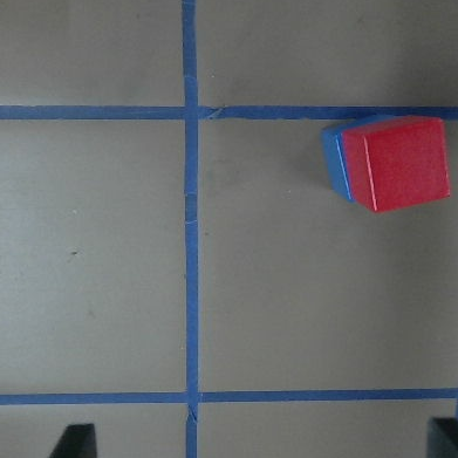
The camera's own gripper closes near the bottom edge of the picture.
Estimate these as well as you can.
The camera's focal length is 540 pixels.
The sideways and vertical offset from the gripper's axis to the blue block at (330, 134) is sixty-seven millimetres right and one hundred ten millimetres up.
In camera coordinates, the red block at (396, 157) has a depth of three hundred twenty-nine millimetres.
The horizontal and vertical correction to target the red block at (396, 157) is ninety-six millimetres right and ninety-one millimetres up.
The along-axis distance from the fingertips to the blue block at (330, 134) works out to two hundred thirty-five millimetres.
